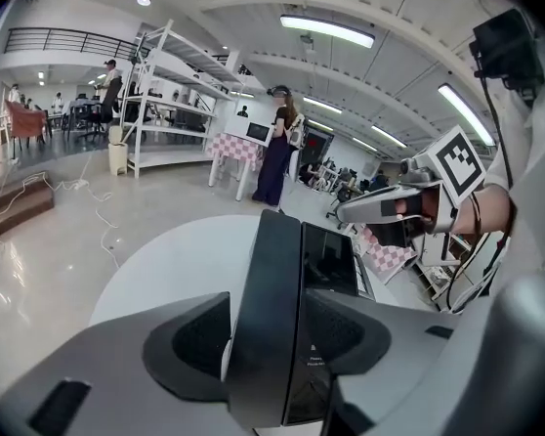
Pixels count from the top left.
Prompt: From the camera, how far is the point at (357, 105)?
1) 1.5 feet
2) 3.0 feet
3) 5.7 feet
4) 10.9 feet
Response: 4

Prompt: Estimate the camera's range to the point at (284, 255).
1) 0.4 feet
2) 0.2 feet
Response: 1

Prompt: Distance of the point at (274, 199) from the lens?
1) 6.8 feet
2) 4.2 feet
Response: 1

Prompt: If I'm looking through this camera, how far away is the point at (168, 154)?
1) 3.0 feet
2) 6.5 feet
Response: 2

Prompt: Quick sanity check: the point at (248, 157) more than 12 feet out from the camera?
1) No
2) Yes
Response: 1

Prompt: Please report the distance between the lens and the point at (197, 146).
1) 10.1 feet
2) 21.9 feet
Response: 1

Prompt: Estimate how far from the lens the point at (248, 136) is.
1) 5.1 feet
2) 2.0 feet
3) 3.2 feet
Response: 1

